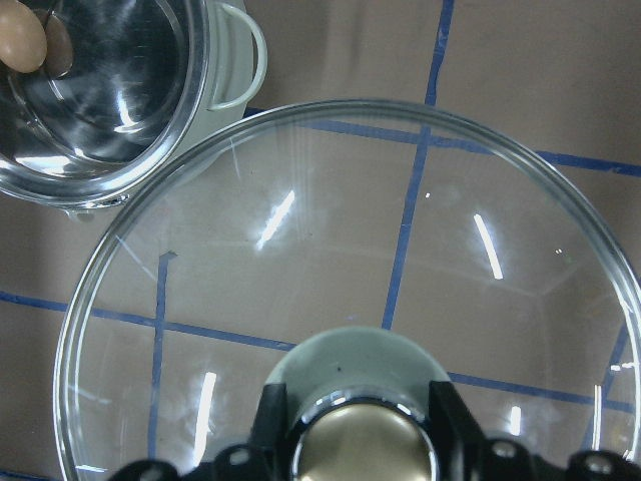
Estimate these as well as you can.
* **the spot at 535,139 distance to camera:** 17 in
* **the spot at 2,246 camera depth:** 20 in
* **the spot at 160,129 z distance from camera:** 16 in
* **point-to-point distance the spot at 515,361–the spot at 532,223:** 7 in
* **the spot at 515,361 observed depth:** 19 in
